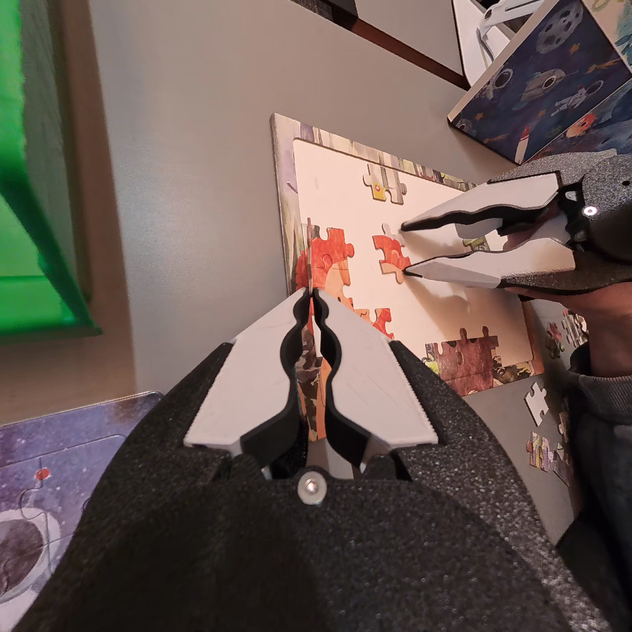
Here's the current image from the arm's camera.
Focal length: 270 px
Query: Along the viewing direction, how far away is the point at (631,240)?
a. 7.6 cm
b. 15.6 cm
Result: b
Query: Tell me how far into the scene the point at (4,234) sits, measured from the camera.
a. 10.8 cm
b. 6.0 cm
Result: a
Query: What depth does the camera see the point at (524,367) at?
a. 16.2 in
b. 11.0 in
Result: b
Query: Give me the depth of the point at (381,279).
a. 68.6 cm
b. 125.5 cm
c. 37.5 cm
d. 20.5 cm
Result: d
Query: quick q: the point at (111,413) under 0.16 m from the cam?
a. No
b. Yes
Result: b
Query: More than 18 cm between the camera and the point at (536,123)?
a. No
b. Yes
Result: b
